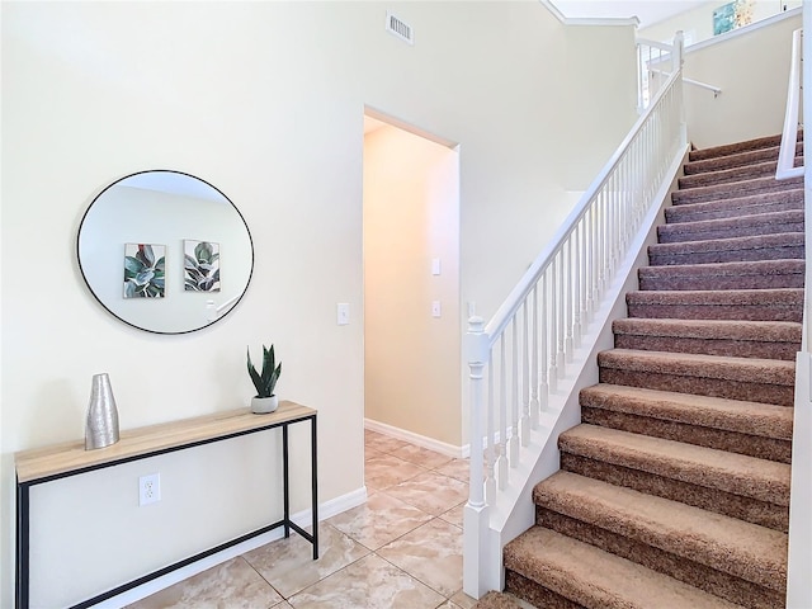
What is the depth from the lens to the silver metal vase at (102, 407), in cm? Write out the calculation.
Opposite edges: (102, 372), (102, 448)
Physical span across the line of sight ≈ 26.8 cm
Span in the image = 448 - 372 = 76 px
Focal length ≈ 440 px
Depth = focal length · physical span / span in the image = 440 · 26.8 / 76 = 155.2 cm
